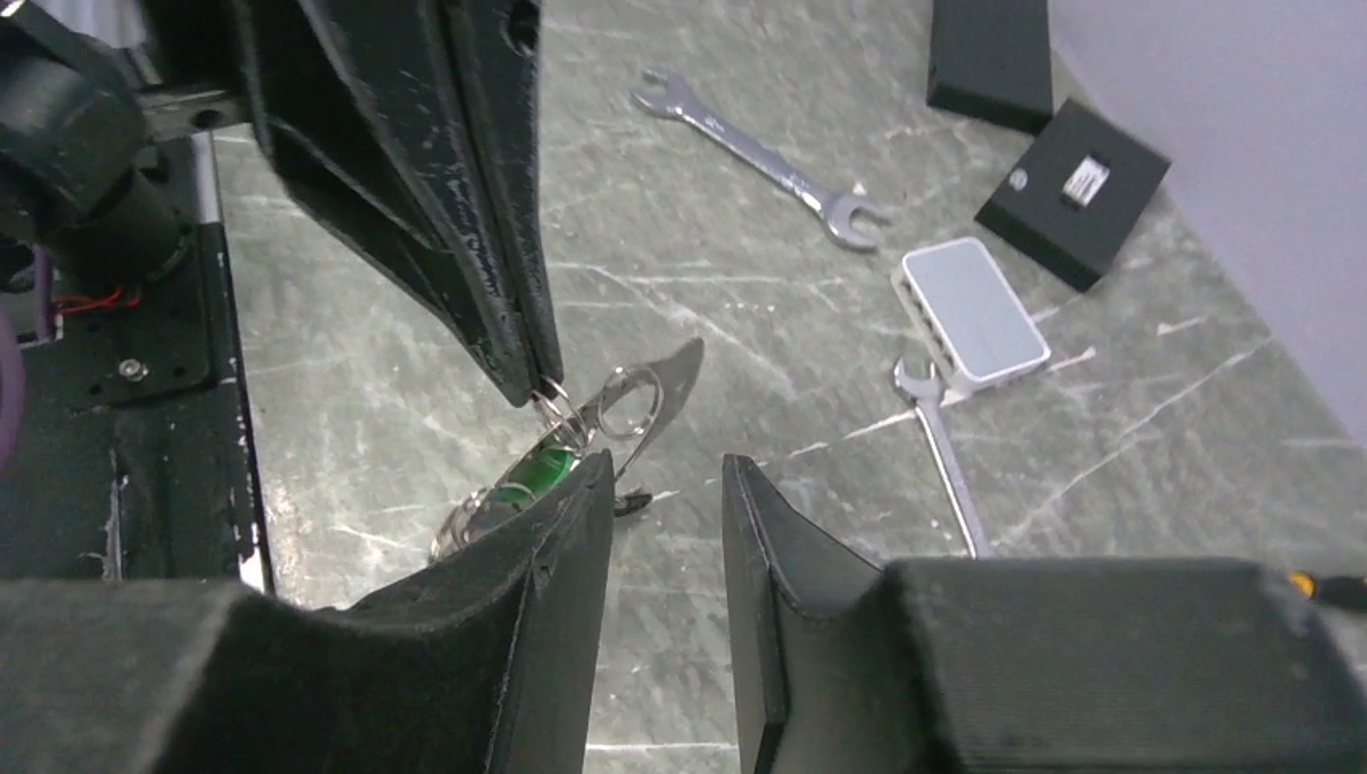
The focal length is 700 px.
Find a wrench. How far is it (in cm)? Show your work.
Position in the image: (671, 104)
Endpoints: (651, 89), (850, 219)
Apparent size = sqrt((850 - 651)^2 + (219 - 89)^2) = 238 px
Real size ≈ 18.5 cm
Depth = focal length * real size / apparent size = 700 * 18.5 / 238 = 54.4 cm
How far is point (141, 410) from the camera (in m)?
0.381
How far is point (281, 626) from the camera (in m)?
0.038
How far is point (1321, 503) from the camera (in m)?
0.478
